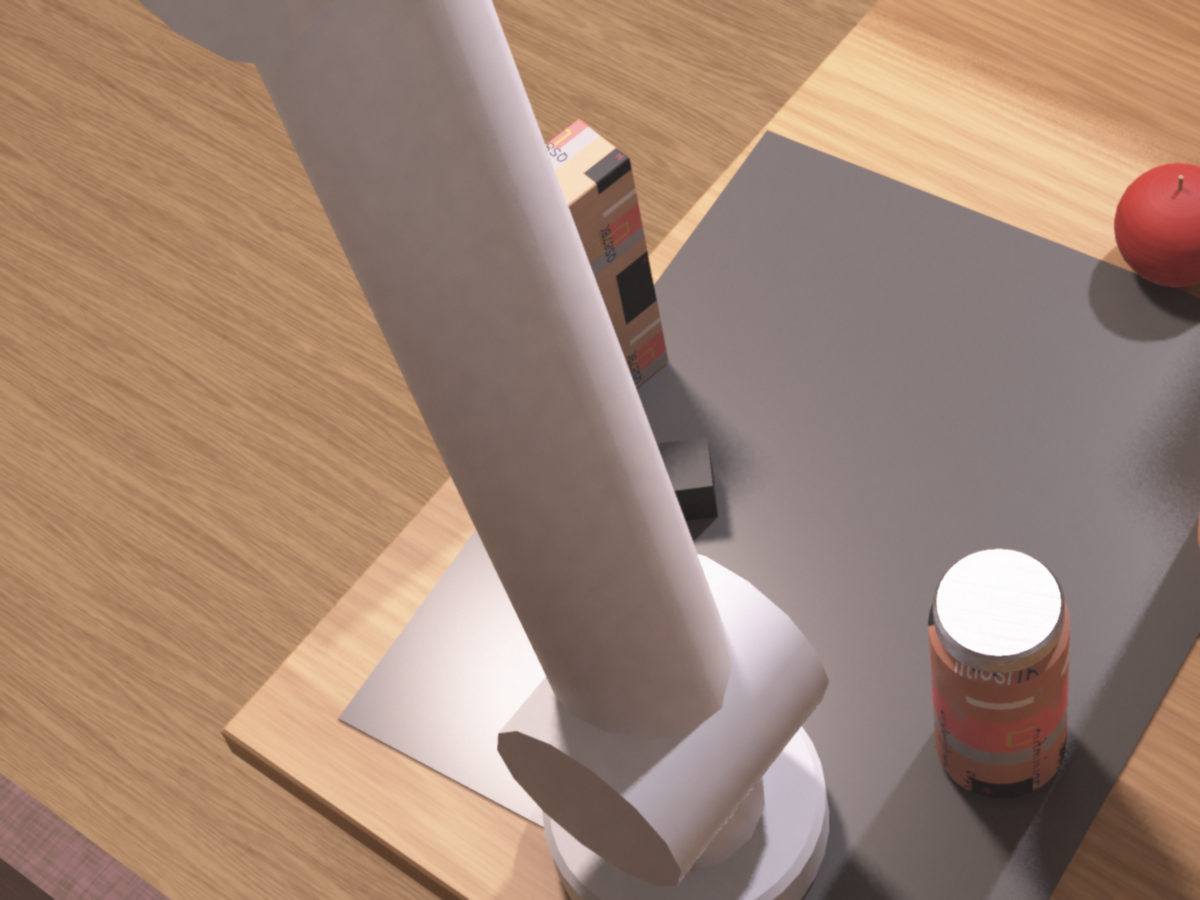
**Question:** I'm about to grab the jar. How wide is it in m? Tell me briefly.
**Answer:** Best guess: 0.06m.

**Question:** Give me the direct distance from the cube @ 691,476 to the jar @ 999,672. (Unit: m) Tell me briefly.
**Answer:** Best guess: 0.26m.

**Question:** How far away from the viewer does the jar sit in m? Tell me briefly.
**Answer:** The camera is 1.20m from the jar.

**Question:** How far does the camera sit from the cube @ 691,476 in m? Tell me briefly.
**Answer:** About 1.40m.

